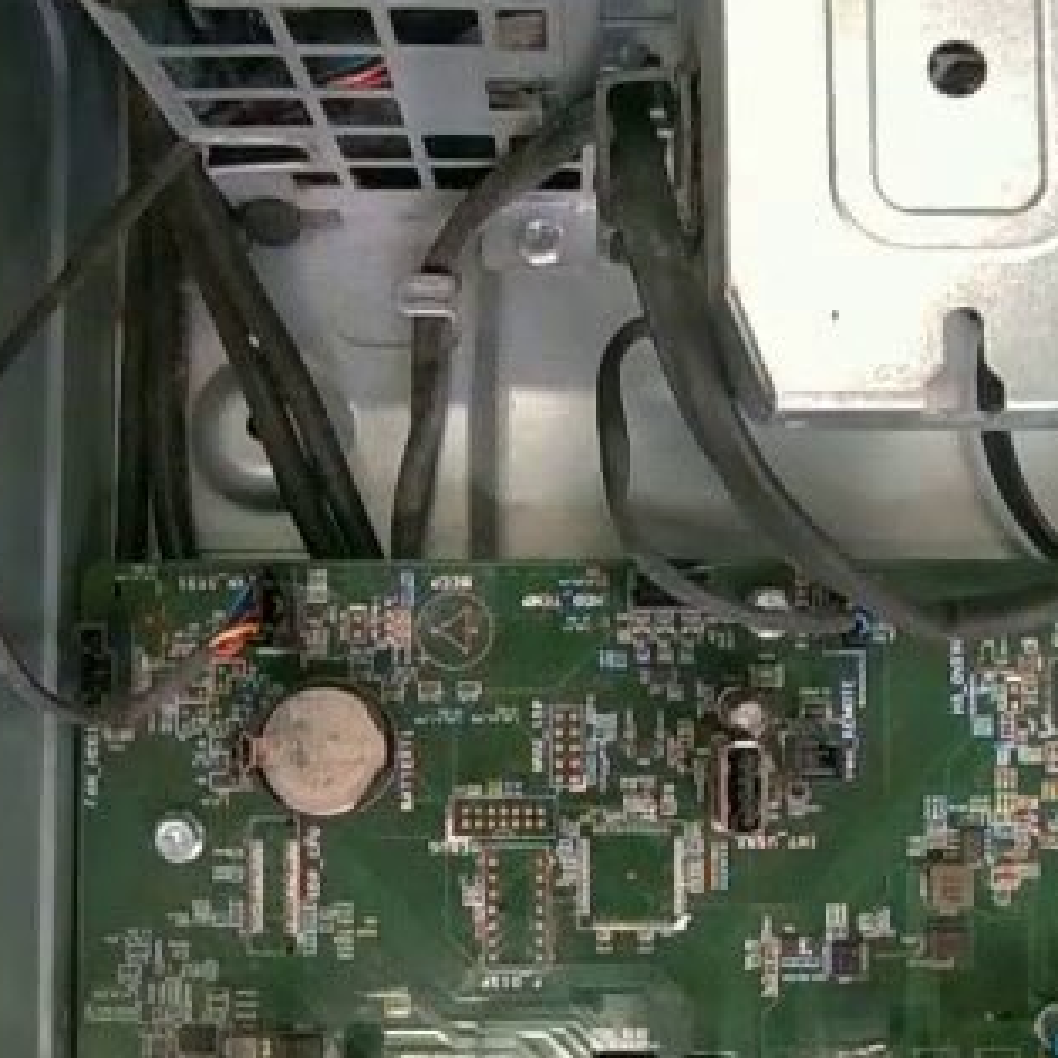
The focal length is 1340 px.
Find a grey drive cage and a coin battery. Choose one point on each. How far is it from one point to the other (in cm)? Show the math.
Grey drive cage: at (968, 109), depth ≈ 13.7 cm
Coin battery: at (321, 749), depth ≈ 20.8 cm
Gap in the image plane ≈ 10.9 cm
Depth gap = 20.8 - 13.7 = 7.1 cm
Straight-line distance = sqrt(gap in the image plane^2 + depth gap^2) = sqrt(10.9^2 + 7.1^2) = 13.0 cm
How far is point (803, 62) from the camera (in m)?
0.137
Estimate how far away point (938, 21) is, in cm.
13.7
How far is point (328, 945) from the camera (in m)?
0.213
